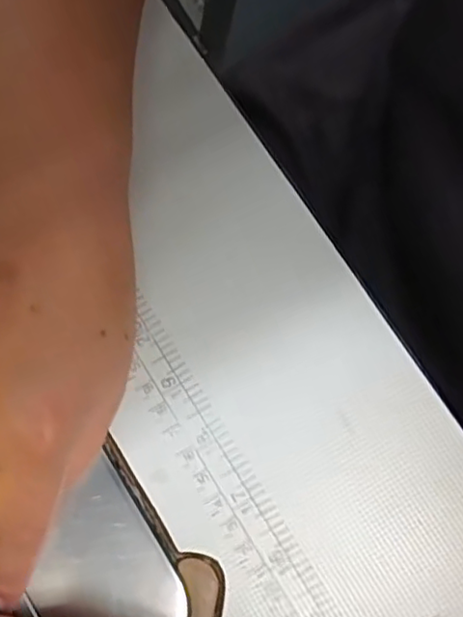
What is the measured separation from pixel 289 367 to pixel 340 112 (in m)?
0.24

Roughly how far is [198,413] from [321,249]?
86 millimetres

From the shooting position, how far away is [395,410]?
0.26 metres

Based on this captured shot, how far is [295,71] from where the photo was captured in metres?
0.47

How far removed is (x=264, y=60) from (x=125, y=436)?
0.33 m

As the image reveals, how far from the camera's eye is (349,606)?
0.786ft

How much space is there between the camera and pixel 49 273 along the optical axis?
7.59 inches

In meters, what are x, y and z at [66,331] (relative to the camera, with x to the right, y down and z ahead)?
(-0.051, 0.007, 0.189)

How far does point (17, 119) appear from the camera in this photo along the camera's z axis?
20.4 centimetres

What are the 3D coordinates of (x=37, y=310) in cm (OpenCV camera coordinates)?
(-5.9, 0.1, 18.7)

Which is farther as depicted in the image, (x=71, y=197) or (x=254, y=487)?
(x=254, y=487)

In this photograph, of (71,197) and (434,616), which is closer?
(71,197)

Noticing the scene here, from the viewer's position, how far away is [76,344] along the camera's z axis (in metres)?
0.19

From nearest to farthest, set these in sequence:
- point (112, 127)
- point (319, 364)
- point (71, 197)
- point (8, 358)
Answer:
1. point (8, 358)
2. point (71, 197)
3. point (112, 127)
4. point (319, 364)

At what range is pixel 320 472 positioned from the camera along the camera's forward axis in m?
0.25

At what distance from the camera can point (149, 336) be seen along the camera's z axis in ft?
0.83

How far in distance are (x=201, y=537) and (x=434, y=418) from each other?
10.2 cm

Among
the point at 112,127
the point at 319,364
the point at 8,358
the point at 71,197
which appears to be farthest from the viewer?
the point at 319,364

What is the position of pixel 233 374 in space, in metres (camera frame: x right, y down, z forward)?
(0.000, 0.027, 0.257)

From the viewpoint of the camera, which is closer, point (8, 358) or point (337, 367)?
point (8, 358)

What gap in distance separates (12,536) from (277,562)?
0.10 metres

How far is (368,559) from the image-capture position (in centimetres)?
24.6

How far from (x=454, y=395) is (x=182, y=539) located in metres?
0.16
